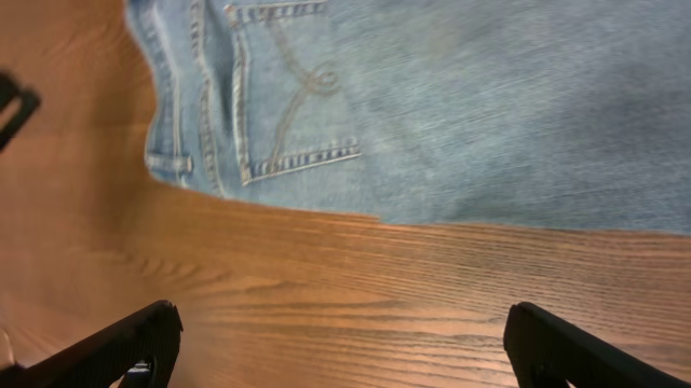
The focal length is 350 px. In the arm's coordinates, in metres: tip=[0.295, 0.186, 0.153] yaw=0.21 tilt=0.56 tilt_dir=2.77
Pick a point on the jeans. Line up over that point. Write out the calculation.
Jeans: at (408, 111)
Where the gripper would land: (455, 216)
Error right in the picture ≈ -0.036 m
Error up in the picture ≈ 0.071 m
Picture right, in the arm's axes = (cos(yaw), sin(yaw)) = (cos(0.21), sin(0.21)) = (0.978, 0.208)
Picture up, in the arm's axes = (-sin(yaw), cos(yaw)) = (-0.208, 0.978)
Move = error right × picture right + error up × picture up = -0.036 × (0.978, 0.208) + 0.071 × (-0.208, 0.978) = (-0.050, 0.062) m
Target = tip + move = (0.295, 0.186) + (-0.050, 0.062) = (0.245, 0.248) m
Length of the move = √((-0.050)² + 0.062²) = 0.080 m
Lined up to begin with (within 0.02 m)? 0.080 ≥ 0.02, so no
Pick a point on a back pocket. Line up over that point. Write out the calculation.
Back pocket: at (294, 133)
Where the gripper would land: (455, 216)
Error right in the picture ≈ -0.136 m
Error up in the picture ≈ 0.058 m
Picture right, in the arm's axes = (cos(yaw), sin(yaw)) = (cos(0.21), sin(0.21)) = (0.978, 0.208)
Picture up, in the arm's axes = (-sin(yaw), cos(yaw)) = (-0.208, 0.978)
Move = error right × picture right + error up × picture up = -0.136 × (0.978, 0.208) + 0.058 × (-0.208, 0.978) = (-0.145, 0.028) m
Target = tip + move = (0.295, 0.186) + (-0.145, 0.028) = (0.150, 0.214) m
Length of the move = √((-0.145)² + 0.028²) = 0.148 m
Lined up to begin with (within 0.02 m)? 0.148 ≥ 0.02, so no
